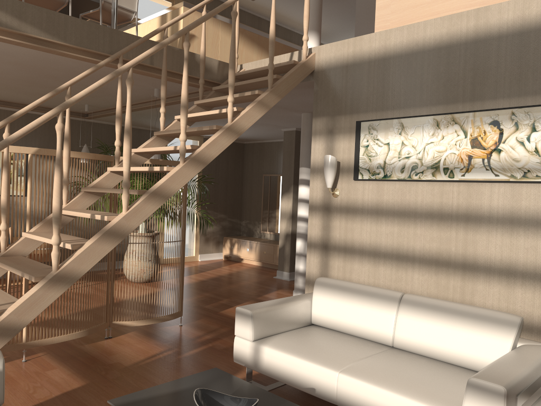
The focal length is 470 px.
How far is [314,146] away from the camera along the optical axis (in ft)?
13.8

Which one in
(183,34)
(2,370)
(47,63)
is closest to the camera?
(2,370)

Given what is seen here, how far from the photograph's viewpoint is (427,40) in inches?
137

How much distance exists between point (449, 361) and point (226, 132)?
7.06 ft

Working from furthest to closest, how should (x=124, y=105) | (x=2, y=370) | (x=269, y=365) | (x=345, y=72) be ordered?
(x=124, y=105)
(x=345, y=72)
(x=269, y=365)
(x=2, y=370)

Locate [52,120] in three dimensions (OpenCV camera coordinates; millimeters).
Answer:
(-3248, -1224, 6982)

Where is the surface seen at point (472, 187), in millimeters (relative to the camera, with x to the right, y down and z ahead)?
(1391, -104, 3225)

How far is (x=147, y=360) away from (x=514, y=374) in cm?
266

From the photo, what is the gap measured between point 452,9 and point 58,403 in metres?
3.88

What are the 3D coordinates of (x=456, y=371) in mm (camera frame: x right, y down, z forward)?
(1067, 964, 2684)

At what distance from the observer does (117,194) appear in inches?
166

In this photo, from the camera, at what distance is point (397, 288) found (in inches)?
142

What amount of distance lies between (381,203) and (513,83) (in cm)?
125

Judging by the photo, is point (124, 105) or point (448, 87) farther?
point (124, 105)

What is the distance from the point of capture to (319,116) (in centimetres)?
417

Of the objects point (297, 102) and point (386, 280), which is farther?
point (297, 102)

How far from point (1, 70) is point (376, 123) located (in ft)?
12.1

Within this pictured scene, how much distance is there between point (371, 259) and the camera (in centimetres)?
378

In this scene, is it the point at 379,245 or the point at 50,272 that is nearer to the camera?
the point at 50,272

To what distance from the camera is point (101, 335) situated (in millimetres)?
4304

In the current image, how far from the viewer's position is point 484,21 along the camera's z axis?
10.5 ft

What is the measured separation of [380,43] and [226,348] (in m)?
2.86

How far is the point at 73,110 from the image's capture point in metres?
6.99
